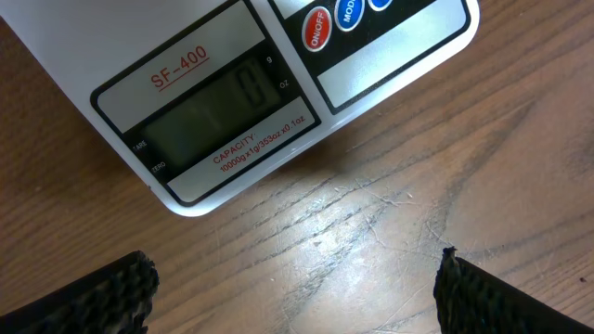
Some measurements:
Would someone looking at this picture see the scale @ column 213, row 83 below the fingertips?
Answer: No.
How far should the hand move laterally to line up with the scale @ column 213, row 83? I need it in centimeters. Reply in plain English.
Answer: My estimate is 3.1 centimeters left.
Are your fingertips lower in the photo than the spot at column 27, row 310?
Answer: No.
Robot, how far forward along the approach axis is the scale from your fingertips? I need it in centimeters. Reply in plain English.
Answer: 4.5 centimeters from the fingertips.
